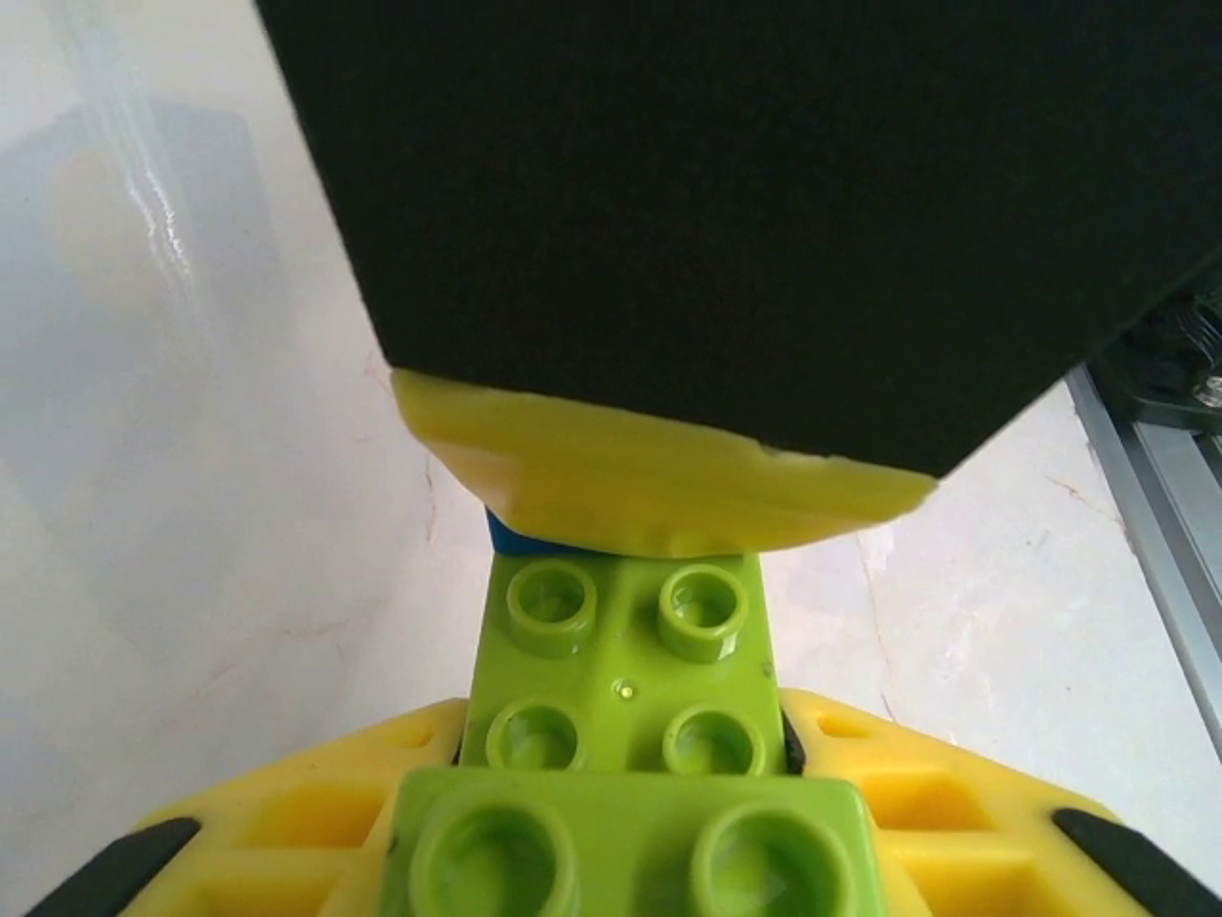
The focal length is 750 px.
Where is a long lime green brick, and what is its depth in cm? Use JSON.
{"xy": [617, 663], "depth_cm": 7.6}
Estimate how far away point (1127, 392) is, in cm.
28.2
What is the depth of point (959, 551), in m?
0.232
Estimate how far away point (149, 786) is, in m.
0.164
